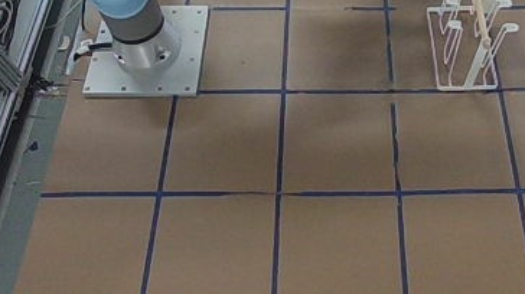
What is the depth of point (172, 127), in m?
1.140
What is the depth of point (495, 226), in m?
1.025
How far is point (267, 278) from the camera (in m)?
0.979
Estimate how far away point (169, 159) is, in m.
1.100
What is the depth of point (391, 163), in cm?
109.2
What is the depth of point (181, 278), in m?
0.982
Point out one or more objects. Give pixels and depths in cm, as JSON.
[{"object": "white wire cup rack", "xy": [460, 64], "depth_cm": 119.7}]
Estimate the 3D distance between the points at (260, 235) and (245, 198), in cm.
8.4
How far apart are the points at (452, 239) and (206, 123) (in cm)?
56.1
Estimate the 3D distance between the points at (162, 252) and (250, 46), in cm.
50.0
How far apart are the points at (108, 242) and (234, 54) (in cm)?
48.5
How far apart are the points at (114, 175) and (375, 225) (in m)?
0.539
